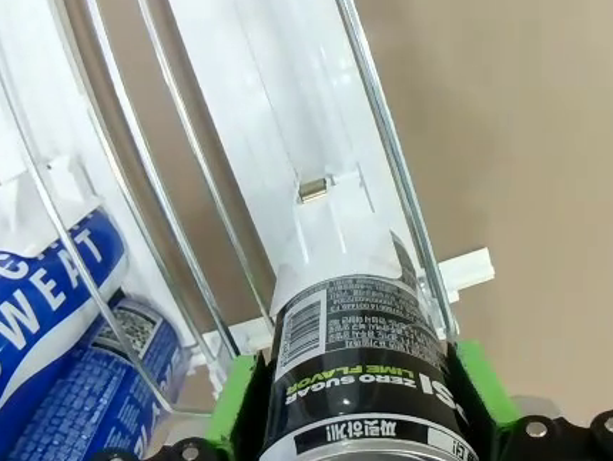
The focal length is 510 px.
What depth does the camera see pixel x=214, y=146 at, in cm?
about 22.0 cm

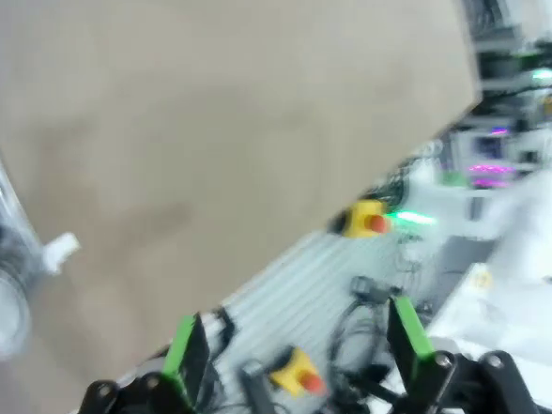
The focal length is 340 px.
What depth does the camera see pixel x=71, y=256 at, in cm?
about 29.2 cm

